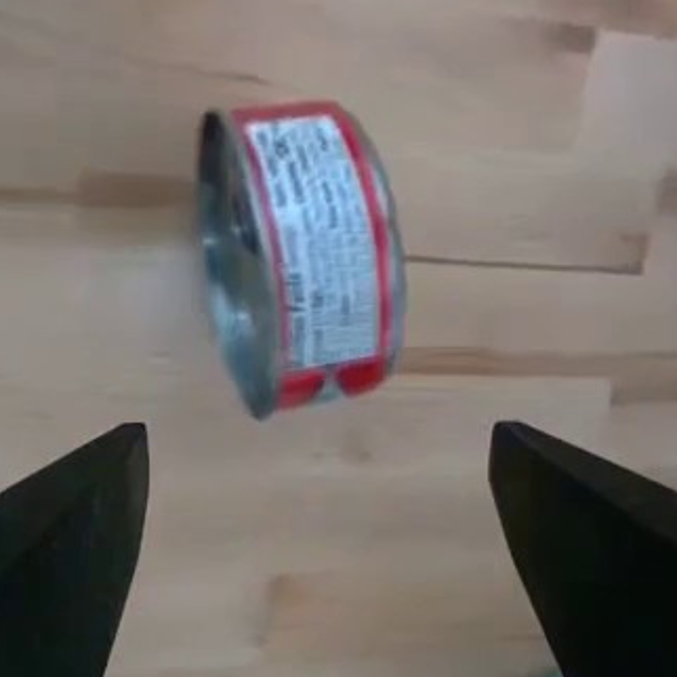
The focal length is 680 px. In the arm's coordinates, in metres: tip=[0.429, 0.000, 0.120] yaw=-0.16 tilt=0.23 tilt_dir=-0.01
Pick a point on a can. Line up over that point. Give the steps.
Can: pixel (303, 247)
Going straight down, the gripper lands at: (250, 334)
Gap right in the picture: about 0.011 m
Gap up in the picture: about 0.022 m
Picture right, in the arm's axes = (cos(yaw), sin(yaw)) = (cos(-0.16), sin(-0.16)) = (0.987, -0.159)
Picture up, in the arm's axes = (-sin(yaw), cos(yaw)) = (0.159, 0.987)
Move = gap right * picture right + gap up * picture up = 0.011 * (0.987, -0.159) + 0.022 * (0.159, 0.987) = (0.014, 0.020) m
Goal = tip + move = (0.429, 0.000) + (0.014, 0.020) = (0.443, 0.020) m
Length of the move = sqrt(0.014^2 + 0.020^2) = 0.024 m
Lined up to begin with (within 0.02 m)? 0.024 >= 0.02, so no
